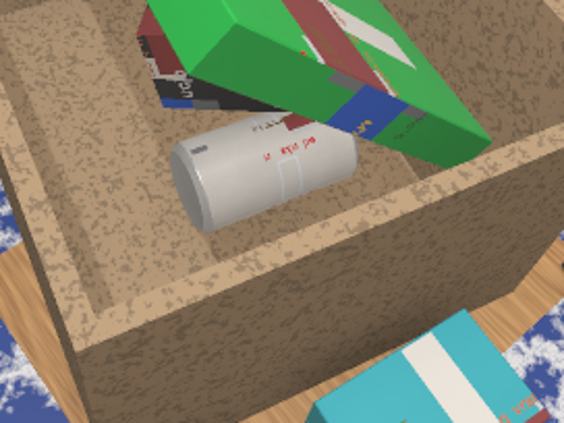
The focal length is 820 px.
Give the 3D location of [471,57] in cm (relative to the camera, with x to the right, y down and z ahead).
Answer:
(11.8, -9.7, 51.1)

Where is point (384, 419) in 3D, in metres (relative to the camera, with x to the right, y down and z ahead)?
(0.056, 0.115, 0.476)

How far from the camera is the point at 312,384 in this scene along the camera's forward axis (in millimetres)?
539

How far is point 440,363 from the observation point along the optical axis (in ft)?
1.63

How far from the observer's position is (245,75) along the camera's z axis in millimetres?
300

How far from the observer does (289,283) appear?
0.36 metres

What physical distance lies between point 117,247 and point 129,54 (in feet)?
0.58

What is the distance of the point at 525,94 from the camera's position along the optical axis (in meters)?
0.48

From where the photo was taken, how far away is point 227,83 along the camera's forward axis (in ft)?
0.98

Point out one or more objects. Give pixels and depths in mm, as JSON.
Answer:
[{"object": "can", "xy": [258, 166], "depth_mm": 548}]

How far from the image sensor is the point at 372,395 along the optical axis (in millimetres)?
482

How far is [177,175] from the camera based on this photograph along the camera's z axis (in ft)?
1.88
